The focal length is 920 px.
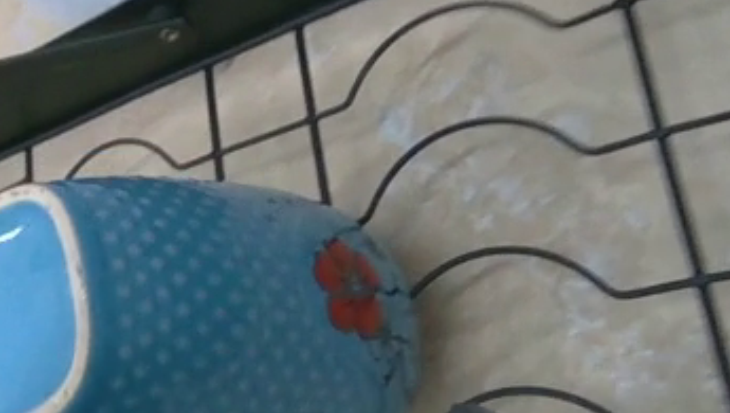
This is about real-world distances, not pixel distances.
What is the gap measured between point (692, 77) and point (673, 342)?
0.201 ft

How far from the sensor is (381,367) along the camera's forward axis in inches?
8.33

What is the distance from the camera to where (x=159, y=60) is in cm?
29.4

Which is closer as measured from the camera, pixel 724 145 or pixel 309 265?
pixel 309 265

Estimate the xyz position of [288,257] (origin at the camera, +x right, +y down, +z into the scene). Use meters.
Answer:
(-0.016, 0.011, 0.193)

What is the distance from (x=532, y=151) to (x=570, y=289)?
37mm

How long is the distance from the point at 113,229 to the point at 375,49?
0.127m

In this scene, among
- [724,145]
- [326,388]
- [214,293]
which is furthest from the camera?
[724,145]

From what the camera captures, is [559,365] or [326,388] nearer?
[326,388]

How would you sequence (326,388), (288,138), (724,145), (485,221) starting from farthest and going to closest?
(288,138) → (485,221) → (724,145) → (326,388)

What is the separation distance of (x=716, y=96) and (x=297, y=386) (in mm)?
117

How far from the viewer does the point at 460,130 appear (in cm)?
25.4

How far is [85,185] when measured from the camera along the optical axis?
0.175 metres

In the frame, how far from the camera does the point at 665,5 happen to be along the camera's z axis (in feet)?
0.766

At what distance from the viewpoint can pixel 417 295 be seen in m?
0.250

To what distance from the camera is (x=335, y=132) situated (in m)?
0.273

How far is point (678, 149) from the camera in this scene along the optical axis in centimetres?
22.5

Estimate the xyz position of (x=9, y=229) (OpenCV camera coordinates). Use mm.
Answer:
(-69, 5, 169)

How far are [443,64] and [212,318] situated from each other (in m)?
0.118

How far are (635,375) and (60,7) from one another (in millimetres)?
221

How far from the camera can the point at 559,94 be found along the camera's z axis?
243mm

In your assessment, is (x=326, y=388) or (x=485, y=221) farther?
(x=485, y=221)

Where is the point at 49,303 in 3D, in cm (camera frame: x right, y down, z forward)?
(-5.7, 1.8, 16.0)
